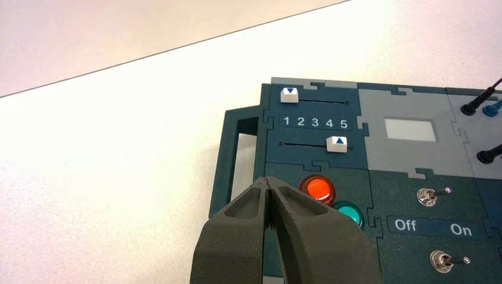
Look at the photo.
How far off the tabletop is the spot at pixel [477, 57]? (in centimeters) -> 2.3
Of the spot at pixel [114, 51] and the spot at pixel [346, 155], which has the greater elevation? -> spot at pixel [346, 155]
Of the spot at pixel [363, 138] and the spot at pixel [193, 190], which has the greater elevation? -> spot at pixel [363, 138]
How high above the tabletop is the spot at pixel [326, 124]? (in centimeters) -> 8.4
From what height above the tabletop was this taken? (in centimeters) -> 32.3
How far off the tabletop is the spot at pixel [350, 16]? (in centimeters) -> 2.6
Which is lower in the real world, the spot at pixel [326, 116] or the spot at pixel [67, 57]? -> spot at pixel [67, 57]
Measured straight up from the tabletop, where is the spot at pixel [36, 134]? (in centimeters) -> 0.0
